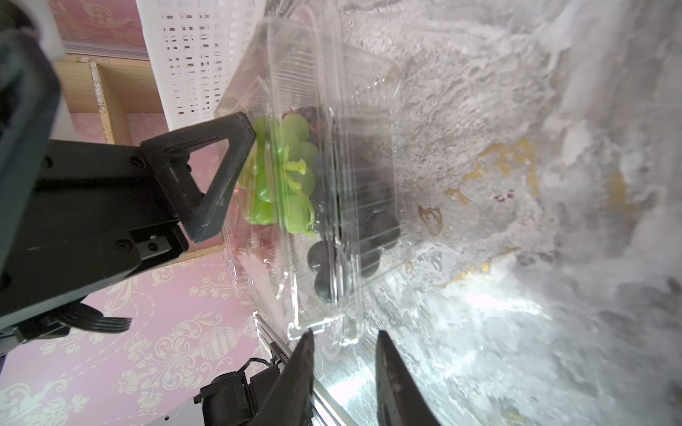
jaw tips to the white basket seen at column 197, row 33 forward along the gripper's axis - 194 mm
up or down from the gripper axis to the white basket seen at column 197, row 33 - up
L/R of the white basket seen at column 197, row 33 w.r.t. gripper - left
